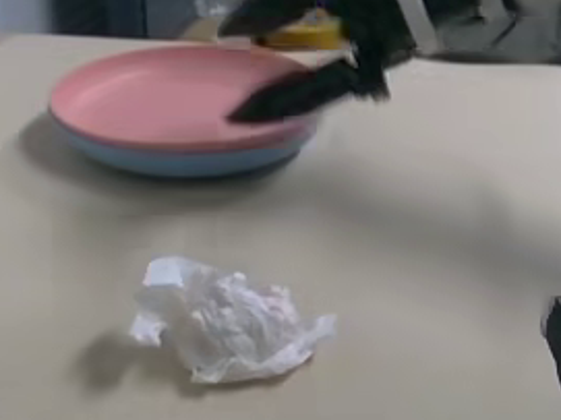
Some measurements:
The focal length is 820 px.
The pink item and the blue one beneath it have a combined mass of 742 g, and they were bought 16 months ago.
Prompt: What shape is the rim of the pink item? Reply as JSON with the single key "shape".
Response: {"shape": "round"}

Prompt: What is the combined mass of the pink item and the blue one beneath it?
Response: Their combined mass is 742 g.

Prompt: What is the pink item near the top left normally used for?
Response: Serving or holding food

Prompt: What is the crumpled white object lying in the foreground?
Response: A crumpled tissue

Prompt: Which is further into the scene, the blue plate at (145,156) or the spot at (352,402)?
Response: the blue plate at (145,156)

